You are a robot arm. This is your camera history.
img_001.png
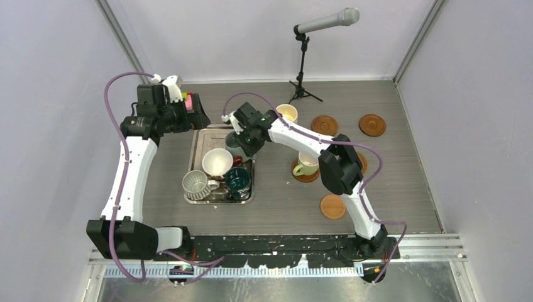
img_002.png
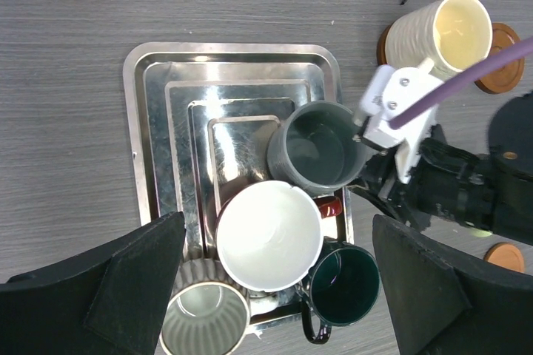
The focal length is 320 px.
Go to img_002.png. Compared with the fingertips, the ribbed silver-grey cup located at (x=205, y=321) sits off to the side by 8 centimetres left.
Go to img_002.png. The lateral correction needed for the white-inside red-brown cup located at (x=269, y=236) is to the left.
